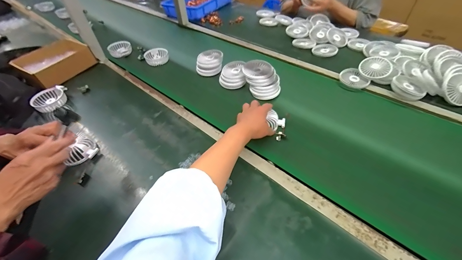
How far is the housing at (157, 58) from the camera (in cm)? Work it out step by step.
Opposite edges: (143, 57), (169, 57)
Actual size: about 10.0 cm
Size in the image = 169 - 143 = 26 px
Focal length: about 220 px
Distance = focal length * actual size / size in the image = 220 * 10.0 / 26 = 84.6 cm
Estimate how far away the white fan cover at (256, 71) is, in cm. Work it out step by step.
Opposite edges: (242, 71), (273, 68)
Actual size: about 9.3 cm
Size in the image = sqrt((273 - 242)^2 + (71 - 68)^2) = 31 px
Distance = focal length * actual size / size in the image = 220 * 9.3 / 31 = 66.0 cm
